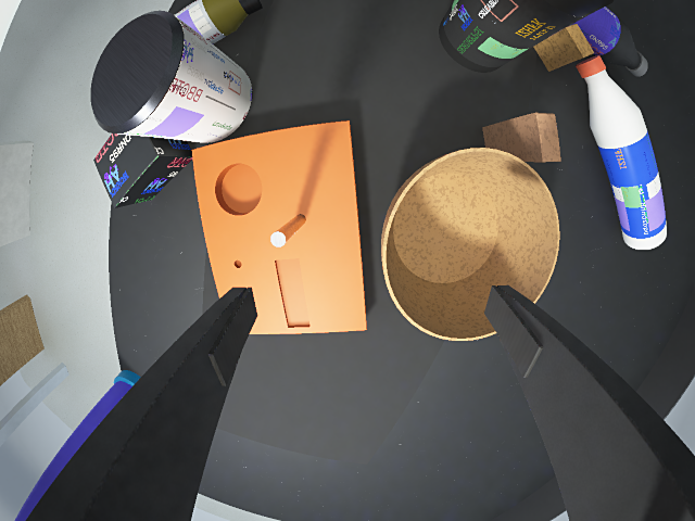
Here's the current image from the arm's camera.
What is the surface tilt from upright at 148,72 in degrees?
about 90 degrees
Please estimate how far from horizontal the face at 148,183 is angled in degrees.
about 90 degrees
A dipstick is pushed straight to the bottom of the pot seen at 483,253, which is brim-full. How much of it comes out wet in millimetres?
about 66mm
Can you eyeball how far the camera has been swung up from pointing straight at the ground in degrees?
about 18 degrees
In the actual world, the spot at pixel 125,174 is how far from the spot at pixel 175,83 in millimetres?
about 110mm
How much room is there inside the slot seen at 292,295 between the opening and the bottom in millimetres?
about 4mm
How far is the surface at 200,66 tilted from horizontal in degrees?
about 90 degrees
